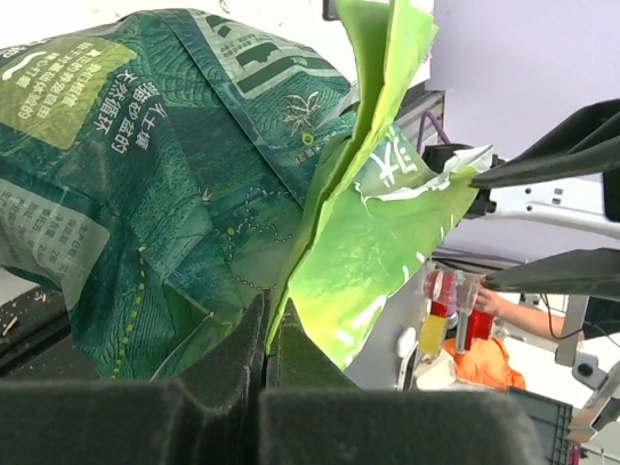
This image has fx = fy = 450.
> Work out whether point <426, 122> or point <82, 192> is the more distant one.
1: point <426, 122> 2: point <82, 192>
1
> Between point <254, 378> and point <532, 288>, which is further from where the shot was taken?
1: point <254, 378> 2: point <532, 288>
2
> Distance from point <426, 122> to point <254, 378>?
1: 0.722 meters 2: 0.297 meters 3: 0.190 meters 4: 0.463 meters
1
> Camera-to-point <70, 138> range?
1: 0.079 meters 2: 0.044 meters 3: 0.143 meters
3
> Let me know the depth of point <576, 33>.
1: 0.428 meters 2: 0.281 meters 3: 0.184 meters 4: 0.653 meters
4
> What's the depth of point <601, 88> in this frame?
1: 0.267 meters 2: 0.422 meters 3: 0.169 meters 4: 0.665 meters
4
> Measure the straight-line distance from point <82, 192> to point <601, 88>.
1: 0.746 meters 2: 1.574 meters
1
